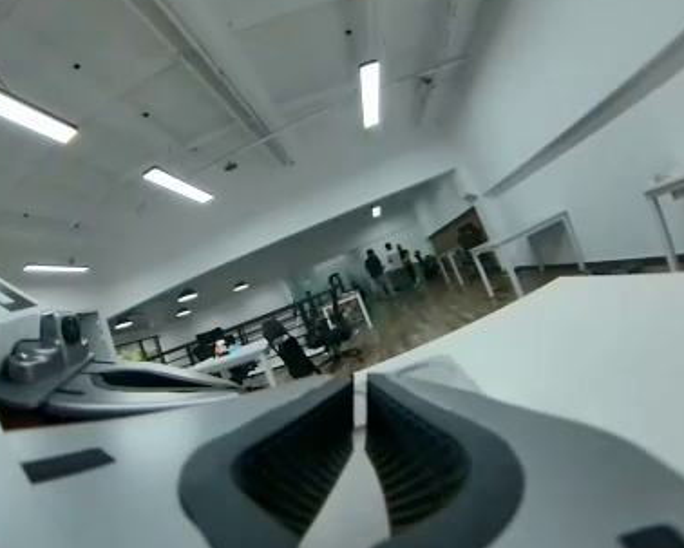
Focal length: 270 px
Q1. Roughly how far is the surface at 209,154 from the surface at 171,257 in the actual scene in m?
A1. 2.12 m

Q2. Roughly how far is the surface at 189,66 from the surface at 252,268 in the actual scene in m?
A2. 3.65 m

Q3. Roughly how far is the surface at 437,163 from the surface at 456,47 in the actual scene in m?
A3. 1.96 m

Q4. I need to know if the surface at 456,47 is closer than 1.5 m to the camera.
A4. no

Q5. Could you estimate how far the surface at 252,268 is from the camera in m?
A5. 5.10 m

Q6. The surface at 209,154 vs the surface at 437,163: is the first one farther from the camera?
A6. no

Q7. Along the viewing direction, how far away is the surface at 189,66 in m?
A7. 1.93 m

